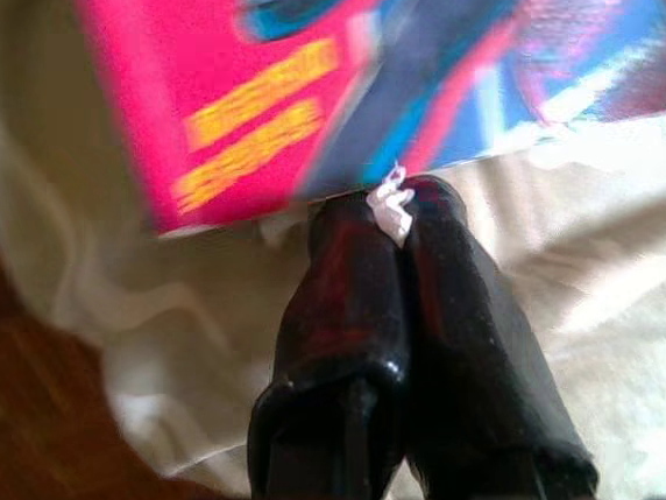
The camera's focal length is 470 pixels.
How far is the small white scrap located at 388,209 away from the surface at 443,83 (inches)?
The distance is about 1.0 in.
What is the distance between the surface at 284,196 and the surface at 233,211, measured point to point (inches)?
Straight line: 0.4 in.
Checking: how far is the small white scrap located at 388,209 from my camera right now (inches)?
That's 3.0 in.
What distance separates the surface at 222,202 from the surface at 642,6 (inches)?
Somewhere around 3.2 in.
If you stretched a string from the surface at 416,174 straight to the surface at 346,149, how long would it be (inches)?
0.5 in
